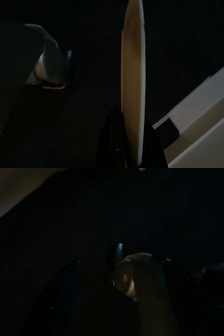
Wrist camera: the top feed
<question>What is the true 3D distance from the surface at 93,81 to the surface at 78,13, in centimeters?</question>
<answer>26.2 cm</answer>
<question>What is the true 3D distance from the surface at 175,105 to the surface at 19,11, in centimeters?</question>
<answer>77.6 cm</answer>
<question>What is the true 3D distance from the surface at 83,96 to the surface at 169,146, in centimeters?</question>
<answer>56.6 cm</answer>
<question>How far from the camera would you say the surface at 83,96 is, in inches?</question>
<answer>21.7 in</answer>
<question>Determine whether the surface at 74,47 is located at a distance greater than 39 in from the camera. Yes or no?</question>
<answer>no</answer>
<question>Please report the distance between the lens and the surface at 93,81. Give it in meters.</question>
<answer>0.558 m</answer>
